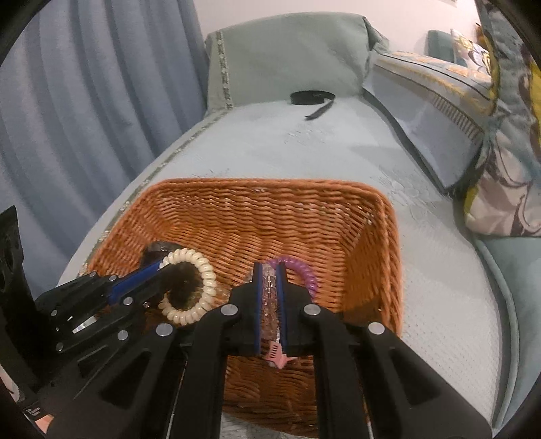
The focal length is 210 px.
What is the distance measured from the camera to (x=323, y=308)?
0.260 ft

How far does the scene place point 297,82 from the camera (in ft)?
2.535

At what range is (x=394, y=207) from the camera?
0.811ft

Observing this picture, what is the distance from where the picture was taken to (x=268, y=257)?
0.682 feet

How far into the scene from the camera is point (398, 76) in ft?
1.385

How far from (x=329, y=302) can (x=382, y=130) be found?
481 mm

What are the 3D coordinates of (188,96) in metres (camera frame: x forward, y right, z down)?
(0.824, -0.391, -0.592)

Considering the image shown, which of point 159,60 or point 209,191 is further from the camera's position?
point 159,60

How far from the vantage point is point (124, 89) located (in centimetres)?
46.3

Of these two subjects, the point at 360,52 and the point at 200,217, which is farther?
the point at 360,52

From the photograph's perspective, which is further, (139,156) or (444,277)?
(139,156)

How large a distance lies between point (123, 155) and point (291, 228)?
65.9cm

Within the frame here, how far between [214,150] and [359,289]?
0.446 meters

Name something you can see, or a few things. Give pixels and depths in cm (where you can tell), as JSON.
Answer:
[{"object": "small pink charm", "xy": [277, 355]}, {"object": "clear bead bracelet", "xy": [269, 297]}, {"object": "orange wicker basket", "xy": [264, 209], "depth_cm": 21.6}, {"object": "purple spiral band", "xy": [303, 270]}, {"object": "black strap", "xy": [313, 98], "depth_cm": 70.9}]

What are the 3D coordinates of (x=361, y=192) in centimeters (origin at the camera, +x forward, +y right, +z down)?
(17.1, 8.1, -2.4)

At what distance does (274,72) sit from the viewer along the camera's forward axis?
76.7 centimetres

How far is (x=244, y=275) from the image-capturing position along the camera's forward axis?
0.197 m

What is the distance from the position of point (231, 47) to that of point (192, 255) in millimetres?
1039
